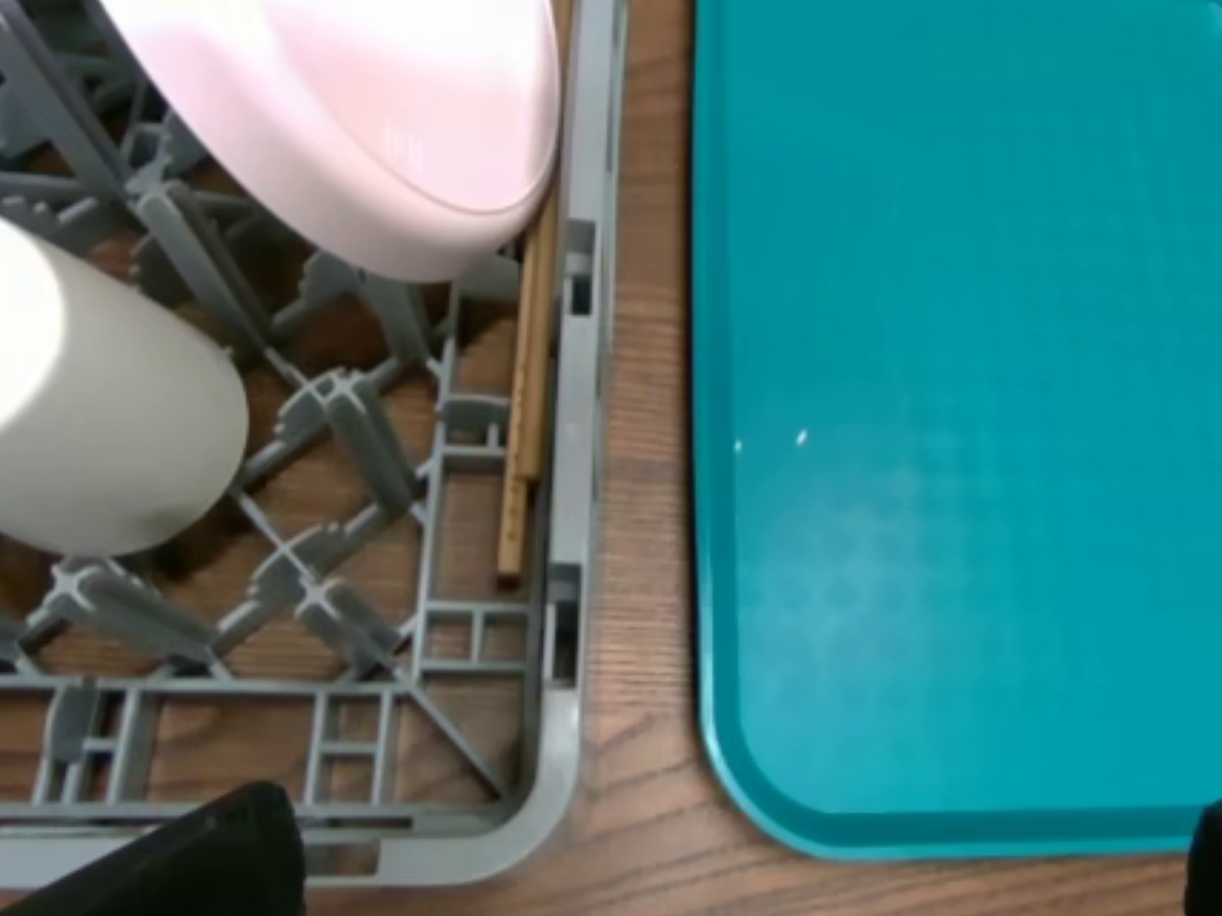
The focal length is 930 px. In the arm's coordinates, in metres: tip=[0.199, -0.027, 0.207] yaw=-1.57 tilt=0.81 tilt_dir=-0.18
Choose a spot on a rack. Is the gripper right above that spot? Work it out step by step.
Rack: at (548, 762)
Where the gripper would land: (613, 830)
Offset right in the image: about -0.021 m
Offset up in the image: about 0.014 m
Image right, in the arm's axes = (cos(yaw), sin(yaw)) = (cos(-1.57), sin(-1.57)) = (0.001, -1.000)
Image up, in the arm's axes = (-sin(yaw), cos(yaw)) = (1.000, 0.001)
Move = offset right * image right + offset up * image up = -0.021 * (0.001, -1.000) + 0.014 * (1.000, 0.001) = (0.014, 0.021) m
Target = tip + move = (0.199, -0.027) + (0.014, 0.021) = (0.213, -0.006) m
Distance to move = sqrt(0.014^2 + 0.021^2) = 0.025 m
Lined up (within 0.02 m)? 0.025 >= 0.02, so no
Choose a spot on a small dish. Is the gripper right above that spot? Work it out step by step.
Small dish: at (419, 118)
Where the gripper would land: (613, 830)
Offset right in the image: about -0.068 m
Offset up in the image: about 0.178 m
Image right, in the arm's axes = (cos(yaw), sin(yaw)) = (cos(-1.57), sin(-1.57)) = (0.001, -1.000)
Image up, in the arm's axes = (-sin(yaw), cos(yaw)) = (1.000, 0.001)
Move = offset right * image right + offset up * image up = -0.068 * (0.001, -1.000) + 0.178 * (1.000, 0.001) = (0.178, 0.068) m
Target = tip + move = (0.199, -0.027) + (0.178, 0.068) = (0.377, 0.041) m
Distance to move = sqrt(0.178^2 + 0.068^2) = 0.191 m
Lined up (within 0.02 m)? 0.191 >= 0.02, so no
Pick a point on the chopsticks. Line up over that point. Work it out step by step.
Chopsticks: at (525, 362)
Where the gripper would land: (613, 830)
Offset right in the image: about -0.040 m
Offset up in the image: about 0.149 m
Image right, in the arm's axes = (cos(yaw), sin(yaw)) = (cos(-1.57), sin(-1.57)) = (0.001, -1.000)
Image up, in the arm's axes = (-sin(yaw), cos(yaw)) = (1.000, 0.001)
Move = offset right * image right + offset up * image up = -0.040 * (0.001, -1.000) + 0.149 * (1.000, 0.001) = (0.149, 0.040) m
Target = tip + move = (0.199, -0.027) + (0.149, 0.040) = (0.348, 0.013) m
Distance to move = sqrt(0.149^2 + 0.040^2) = 0.154 m
Lined up before the move (within 0.02 m)? 0.154 >= 0.02, so no
